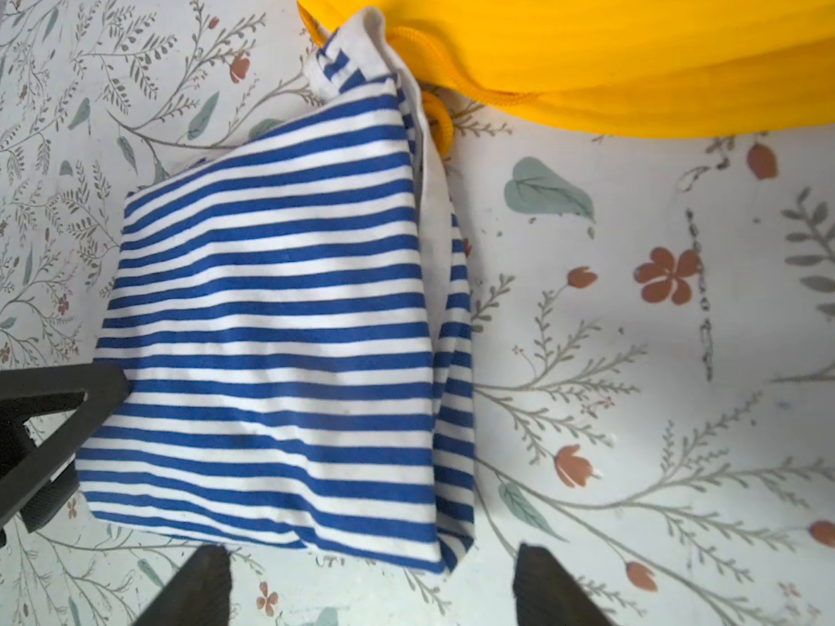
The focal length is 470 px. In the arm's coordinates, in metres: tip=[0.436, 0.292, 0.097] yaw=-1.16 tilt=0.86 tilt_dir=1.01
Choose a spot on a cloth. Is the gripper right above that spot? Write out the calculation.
Cloth: at (290, 430)
Where the gripper would land: (496, 507)
Gap right in the image ≈ -0.064 m
Gap up in the image ≈ 0.024 m
Image right, in the arm's axes = (cos(yaw), sin(yaw)) = (cos(-1.16), sin(-1.16)) = (0.399, -0.917)
Image up, in the arm's axes = (-sin(yaw), cos(yaw)) = (0.917, 0.399)
Move = gap right × image right + gap up × image up = -0.064 × (0.399, -0.917) + 0.024 × (0.917, 0.399) = (-0.004, 0.068) m
Target = tip + move = (0.436, 0.292) + (-0.004, 0.068) = (0.432, 0.360) m
Distance to move = √((-0.004)² + 0.068²) = 0.068 m
Lined up (within 0.02 m)? 0.068 ≥ 0.02, so no
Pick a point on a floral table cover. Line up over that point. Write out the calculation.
Floral table cover: at (766, 330)
Where the gripper would land: (496, 507)
Gap right in the image ≈ 0.077 m
Gap up in the image ≈ 0.048 m
Image right, in the arm's axes = (cos(yaw), sin(yaw)) = (cos(-1.16), sin(-1.16)) = (0.399, -0.917)
Image up, in the arm's axes = (-sin(yaw), cos(yaw)) = (0.917, 0.399)
Move = gap right × image right + gap up × image up = 0.077 × (0.399, -0.917) + 0.048 × (0.917, 0.399) = (0.075, -0.051) m
Target = tip + move = (0.436, 0.292) + (0.075, -0.051) = (0.511, 0.241) m
Distance to move = √(0.075² + (-0.051)²) = 0.091 m
Lined up already (within 0.02 m)? 0.091 ≥ 0.02, so no
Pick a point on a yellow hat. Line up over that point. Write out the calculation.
Yellow hat: at (629, 13)
Where the gripper would land: (496, 507)
Gap right in the image ≈ 0.056 m
Gap up in the image ≈ 0.138 m
Image right, in the arm's axes = (cos(yaw), sin(yaw)) = (cos(-1.16), sin(-1.16)) = (0.399, -0.917)
Image up, in the arm's axes = (-sin(yaw), cos(yaw)) = (0.917, 0.399)
Move = gap right × image right + gap up × image up = 0.056 × (0.399, -0.917) + 0.138 × (0.917, 0.399) = (0.149, 0.004) m
Target = tip + move = (0.436, 0.292) + (0.149, 0.004) = (0.585, 0.296) m
Distance to move = √(0.149² + 0.004²) = 0.149 m
Lined up already (within 0.02 m)? 0.149 ≥ 0.02, so no
